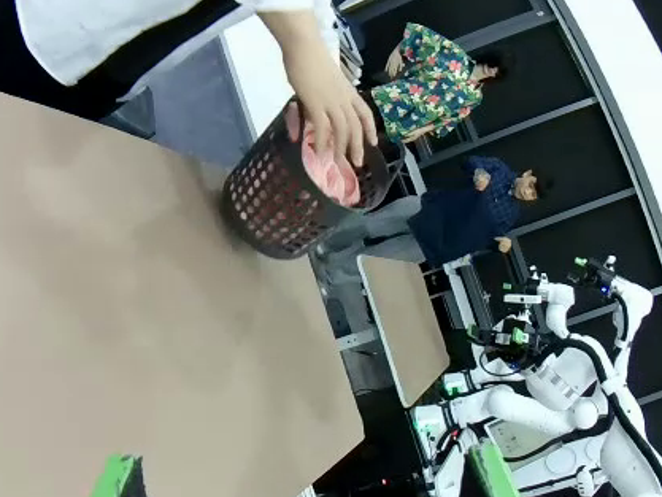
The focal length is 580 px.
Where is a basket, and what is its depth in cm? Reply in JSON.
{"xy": [278, 211], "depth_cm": 88.4}
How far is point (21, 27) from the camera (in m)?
0.640
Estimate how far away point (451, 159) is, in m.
4.899
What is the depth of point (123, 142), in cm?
77.1
